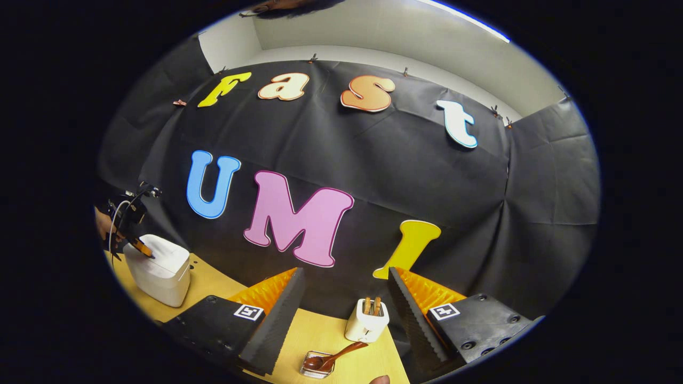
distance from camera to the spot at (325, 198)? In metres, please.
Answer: 0.545 m
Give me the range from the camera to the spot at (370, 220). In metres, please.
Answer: 0.550 m
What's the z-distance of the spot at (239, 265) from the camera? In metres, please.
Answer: 0.591 m
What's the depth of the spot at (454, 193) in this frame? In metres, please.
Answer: 0.539 m
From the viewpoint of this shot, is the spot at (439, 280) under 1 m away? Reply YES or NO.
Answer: YES
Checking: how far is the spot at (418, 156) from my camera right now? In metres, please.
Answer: 0.550 m
